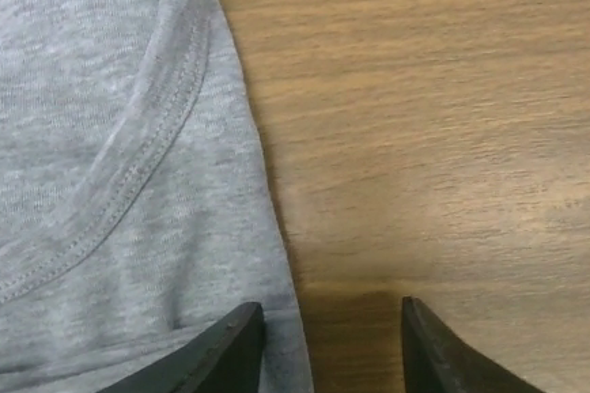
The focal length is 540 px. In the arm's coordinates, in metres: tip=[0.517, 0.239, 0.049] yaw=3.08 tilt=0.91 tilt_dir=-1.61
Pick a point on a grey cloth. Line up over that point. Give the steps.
Grey cloth: at (94, 222)
Spot straight below the gripper: (332, 309)
Offset right in the image ≈ -0.068 m
Offset up in the image ≈ 0.026 m
Image right, in the arm's axes = (cos(yaw), sin(yaw)) = (cos(3.08), sin(3.08)) = (-0.998, 0.062)
Image up, in the arm's axes = (-sin(yaw), cos(yaw)) = (-0.062, -0.998)
Move = offset right × image right + offset up × image up = -0.068 × (-0.998, 0.062) + 0.026 × (-0.062, -0.998) = (0.066, -0.030) m
New position = tip + move = (0.517, 0.239) + (0.066, -0.030) = (0.583, 0.209) m
Distance to move = √(0.066² + (-0.030)²) = 0.072 m
Lined up already (within 0.02 m)? 0.072 ≥ 0.02, so no
